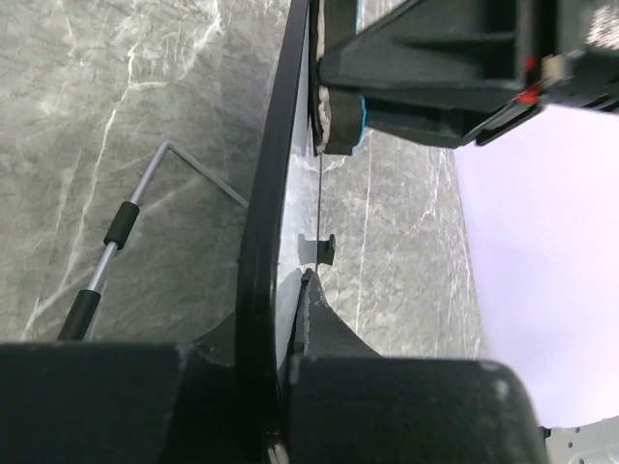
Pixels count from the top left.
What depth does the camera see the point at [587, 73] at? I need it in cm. Maybe 17.3 cm.
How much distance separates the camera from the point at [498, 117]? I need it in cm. It's about 17.2 cm away.
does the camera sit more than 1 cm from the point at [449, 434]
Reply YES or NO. YES
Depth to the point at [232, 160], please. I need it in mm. Close to 301 mm.
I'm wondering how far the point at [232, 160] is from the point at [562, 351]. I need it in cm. Looks like 73.2 cm.
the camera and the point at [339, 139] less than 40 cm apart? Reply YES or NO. YES
